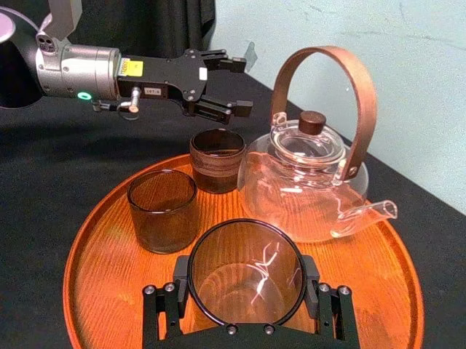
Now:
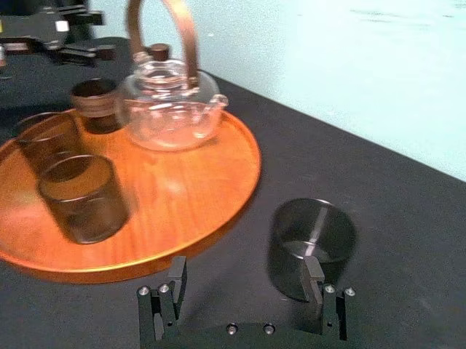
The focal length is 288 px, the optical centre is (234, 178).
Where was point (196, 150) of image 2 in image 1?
[325, 248]
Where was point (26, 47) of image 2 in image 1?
[162, 93]
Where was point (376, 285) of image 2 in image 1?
out of view
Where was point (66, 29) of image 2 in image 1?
[205, 77]
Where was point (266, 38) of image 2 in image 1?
[430, 110]
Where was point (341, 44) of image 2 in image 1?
out of view
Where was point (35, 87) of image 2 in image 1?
[154, 116]
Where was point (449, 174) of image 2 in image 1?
out of view
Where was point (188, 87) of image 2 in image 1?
[343, 178]
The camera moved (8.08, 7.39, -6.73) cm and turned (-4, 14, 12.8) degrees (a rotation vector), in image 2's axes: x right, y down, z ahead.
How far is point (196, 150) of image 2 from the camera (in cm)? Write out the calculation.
Match in image 1: (325, 248)
Lens distortion: small
Corrected for the turn = (325, 248) rotated by (4, -14, -12.8) degrees = (262, 211)
Shift in x = 262 − 196 = 66 px
Pixels from centre = 262 − 234 = 28 px
Depth = (focal length × move right − pixels from centre × move ahead) / shift = (288 × 8.08 − 28 × (-6.73)) / 66 = (2327.04 − (-188.44)) / 66 = 2515.48 / 66 = 38.1 cm
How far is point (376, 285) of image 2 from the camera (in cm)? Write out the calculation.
Match in image 1: out of view, so can't triangulate
Depth ≈ 24.4 cm
